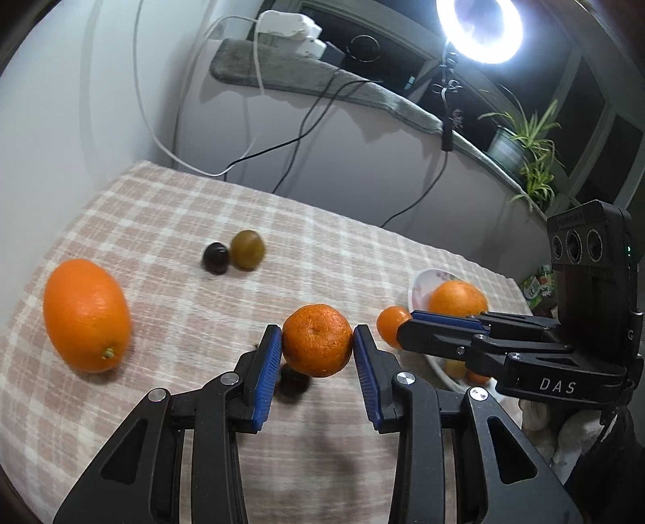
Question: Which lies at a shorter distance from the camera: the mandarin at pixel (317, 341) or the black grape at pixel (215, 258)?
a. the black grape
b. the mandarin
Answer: b. the mandarin

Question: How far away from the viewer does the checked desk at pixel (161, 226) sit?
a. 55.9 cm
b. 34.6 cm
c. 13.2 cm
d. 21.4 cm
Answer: d. 21.4 cm

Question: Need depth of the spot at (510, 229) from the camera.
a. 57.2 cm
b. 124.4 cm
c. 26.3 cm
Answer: a. 57.2 cm

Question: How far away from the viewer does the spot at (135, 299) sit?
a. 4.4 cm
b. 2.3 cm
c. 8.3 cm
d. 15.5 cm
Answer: d. 15.5 cm

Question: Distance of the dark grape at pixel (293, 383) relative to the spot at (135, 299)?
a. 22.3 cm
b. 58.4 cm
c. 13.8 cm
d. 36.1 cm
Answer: c. 13.8 cm

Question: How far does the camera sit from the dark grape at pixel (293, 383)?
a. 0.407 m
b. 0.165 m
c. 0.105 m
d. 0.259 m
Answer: b. 0.165 m

